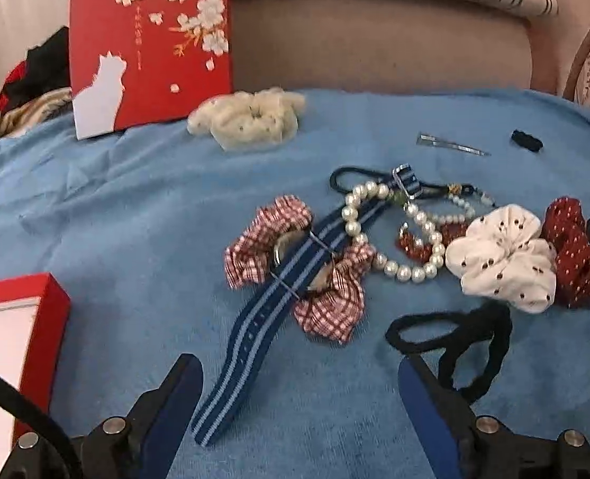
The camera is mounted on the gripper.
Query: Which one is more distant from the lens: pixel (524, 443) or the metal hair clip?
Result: Depth comparison of pixel (524, 443) and the metal hair clip: the farther is the metal hair clip.
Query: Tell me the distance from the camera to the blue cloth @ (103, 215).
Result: The depth of the blue cloth @ (103, 215) is 25.2 cm.
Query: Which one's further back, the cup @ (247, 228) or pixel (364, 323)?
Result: I can't find the cup in this picture.
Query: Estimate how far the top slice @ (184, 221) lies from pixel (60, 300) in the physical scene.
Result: I can't see the top slice here.
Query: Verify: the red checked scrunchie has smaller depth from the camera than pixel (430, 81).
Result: yes
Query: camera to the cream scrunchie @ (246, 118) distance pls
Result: The range from the camera to the cream scrunchie @ (246, 118) is 31.3 cm.
